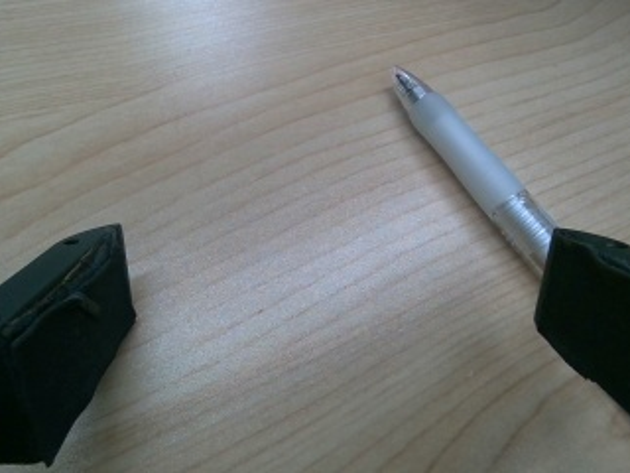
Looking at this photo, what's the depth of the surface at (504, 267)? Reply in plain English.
Maybe 11.6 cm.

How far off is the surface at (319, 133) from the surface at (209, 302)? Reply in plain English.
Roughly 6.0 cm in a straight line.

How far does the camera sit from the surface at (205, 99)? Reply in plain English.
The depth is 12.6 cm.

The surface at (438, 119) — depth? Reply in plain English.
About 12.4 cm.

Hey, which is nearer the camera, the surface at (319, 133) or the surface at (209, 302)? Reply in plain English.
I'd say the surface at (209, 302).

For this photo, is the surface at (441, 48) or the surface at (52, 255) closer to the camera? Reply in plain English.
That's the surface at (52, 255).

